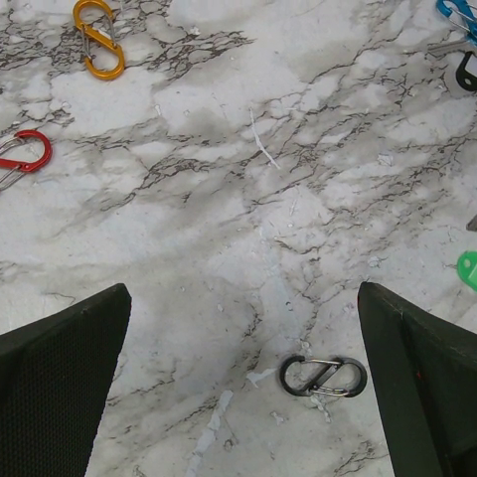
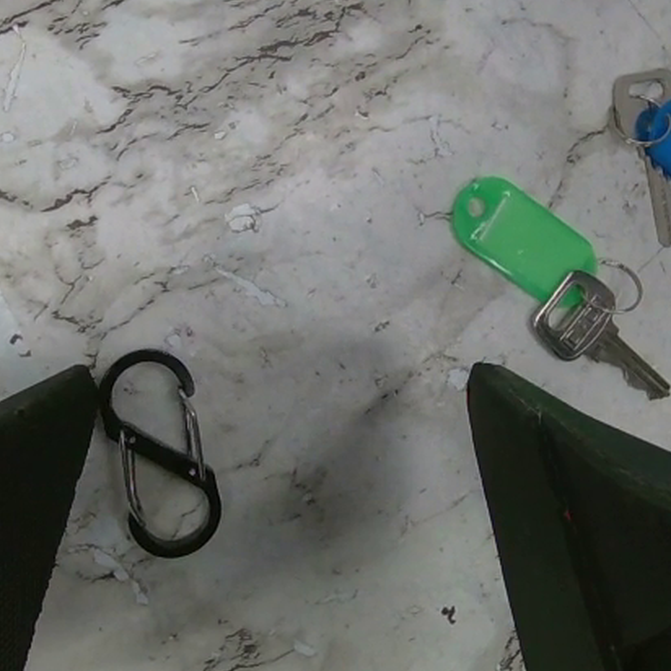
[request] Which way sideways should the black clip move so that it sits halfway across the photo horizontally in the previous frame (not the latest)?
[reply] Left
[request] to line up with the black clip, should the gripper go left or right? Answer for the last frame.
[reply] Left
